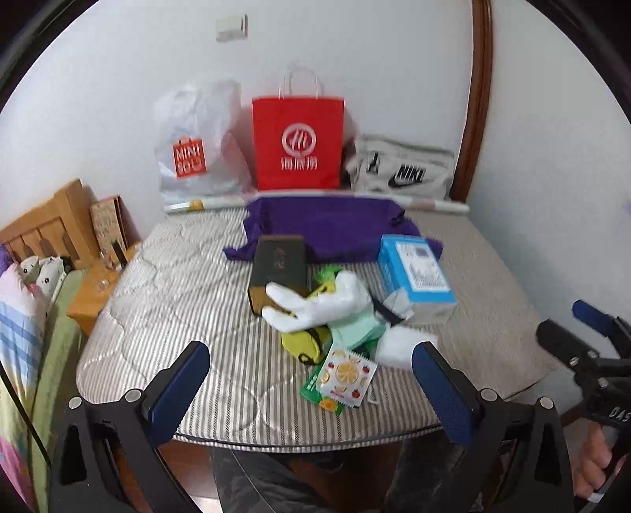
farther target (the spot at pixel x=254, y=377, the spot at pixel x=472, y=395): The spot at pixel x=254, y=377.
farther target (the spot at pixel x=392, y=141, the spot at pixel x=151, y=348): The spot at pixel x=392, y=141.
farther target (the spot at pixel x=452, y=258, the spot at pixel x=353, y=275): The spot at pixel x=452, y=258.
